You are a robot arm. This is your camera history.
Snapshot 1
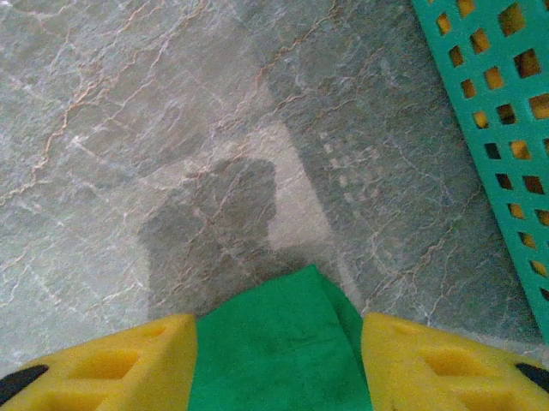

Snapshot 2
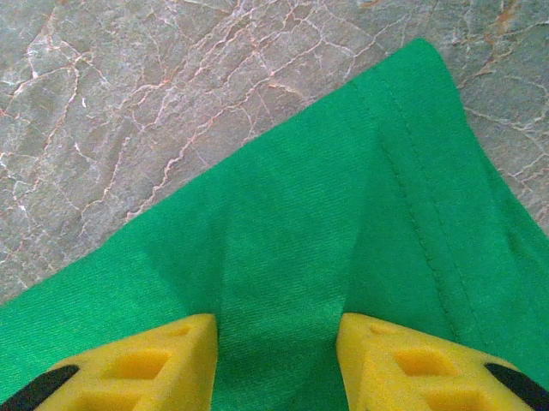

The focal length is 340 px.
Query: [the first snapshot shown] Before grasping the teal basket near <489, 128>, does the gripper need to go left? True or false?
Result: false
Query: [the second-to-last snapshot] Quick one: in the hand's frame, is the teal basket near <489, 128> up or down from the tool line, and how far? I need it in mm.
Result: 48 mm up
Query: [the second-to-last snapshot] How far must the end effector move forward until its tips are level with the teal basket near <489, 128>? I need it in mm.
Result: 32 mm
